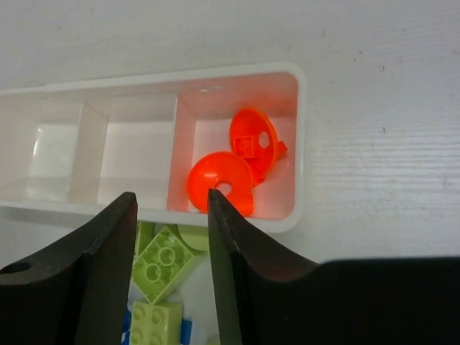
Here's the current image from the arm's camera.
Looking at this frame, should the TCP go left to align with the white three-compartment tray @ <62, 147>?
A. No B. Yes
B

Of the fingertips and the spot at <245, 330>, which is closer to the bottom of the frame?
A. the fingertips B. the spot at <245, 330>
B

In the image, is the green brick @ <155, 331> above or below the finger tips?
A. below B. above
A

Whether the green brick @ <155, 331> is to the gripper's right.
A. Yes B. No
B

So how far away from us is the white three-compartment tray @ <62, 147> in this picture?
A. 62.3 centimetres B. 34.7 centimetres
B

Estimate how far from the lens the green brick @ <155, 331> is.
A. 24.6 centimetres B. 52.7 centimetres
A

